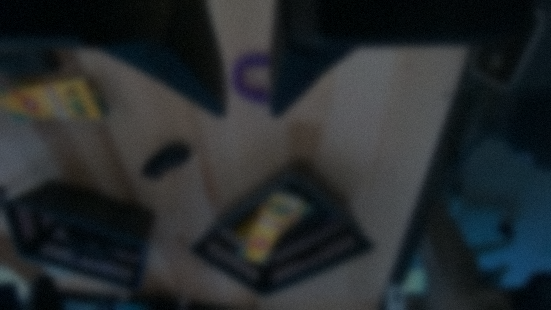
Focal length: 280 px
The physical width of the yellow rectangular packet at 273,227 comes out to 3.3 cm.
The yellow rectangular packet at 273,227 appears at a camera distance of 28.0 cm.
